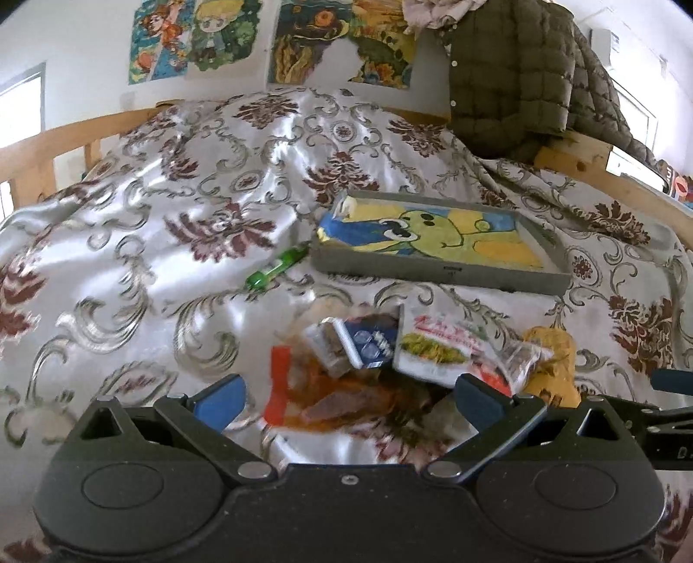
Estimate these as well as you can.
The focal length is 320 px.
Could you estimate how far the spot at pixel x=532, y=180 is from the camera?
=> About 24.4 in.
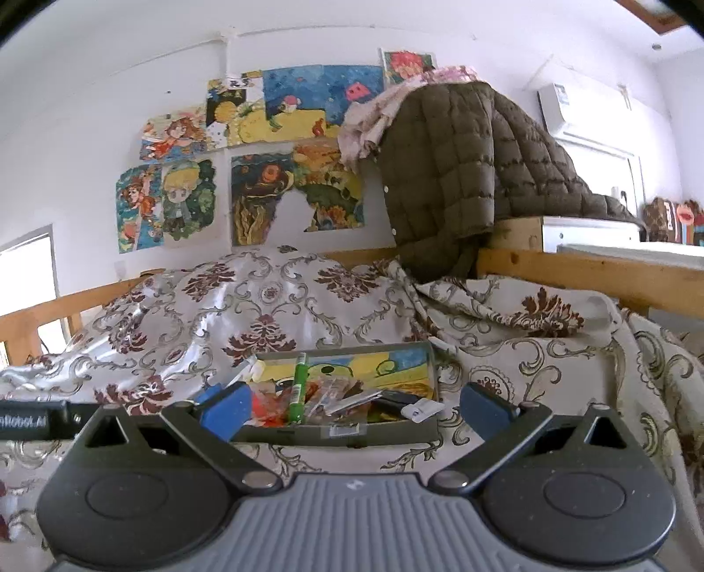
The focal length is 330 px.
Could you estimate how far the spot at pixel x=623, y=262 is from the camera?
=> About 13.4 in.
